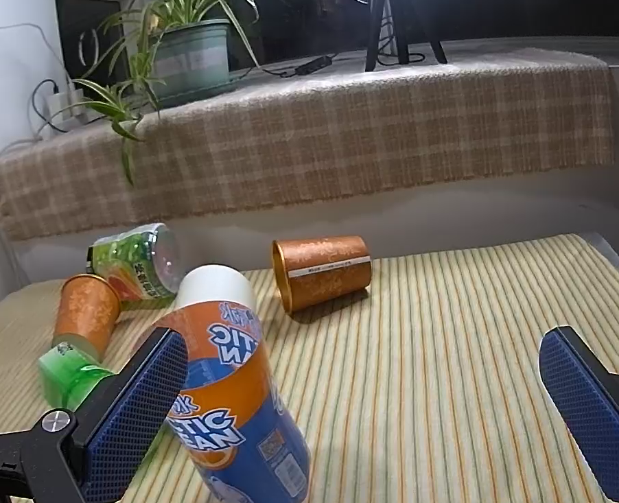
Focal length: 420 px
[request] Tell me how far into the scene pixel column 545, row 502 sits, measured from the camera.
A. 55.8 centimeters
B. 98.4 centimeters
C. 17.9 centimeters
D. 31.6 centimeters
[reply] C.
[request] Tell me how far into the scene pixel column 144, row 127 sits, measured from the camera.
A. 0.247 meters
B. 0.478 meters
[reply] B.
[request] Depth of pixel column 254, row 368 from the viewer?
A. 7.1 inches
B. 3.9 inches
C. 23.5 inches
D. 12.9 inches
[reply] A.
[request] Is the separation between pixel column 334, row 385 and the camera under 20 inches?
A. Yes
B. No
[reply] A.
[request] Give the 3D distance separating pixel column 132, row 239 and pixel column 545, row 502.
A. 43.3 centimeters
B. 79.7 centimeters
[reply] A.
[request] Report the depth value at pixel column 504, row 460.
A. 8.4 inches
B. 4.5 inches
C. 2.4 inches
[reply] A.
